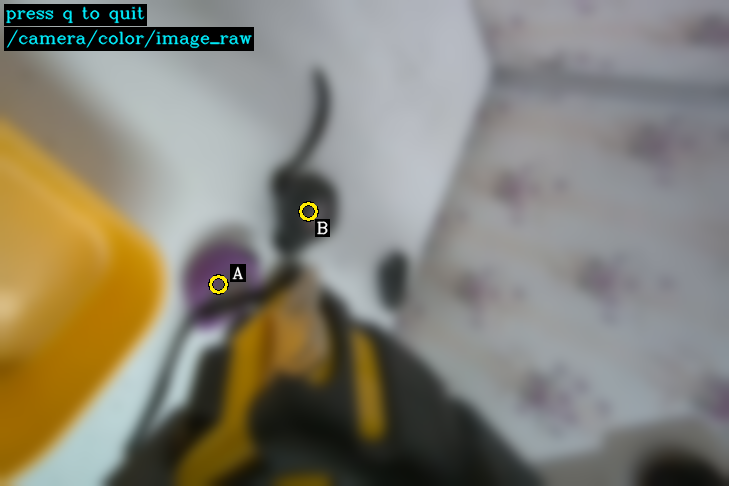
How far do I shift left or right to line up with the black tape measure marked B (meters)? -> Left: 0.018 meters
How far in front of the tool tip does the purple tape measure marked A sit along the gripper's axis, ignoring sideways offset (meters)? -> 0.188 meters
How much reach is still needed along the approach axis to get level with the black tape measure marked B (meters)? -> 0.256 meters
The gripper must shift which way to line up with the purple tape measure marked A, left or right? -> Left
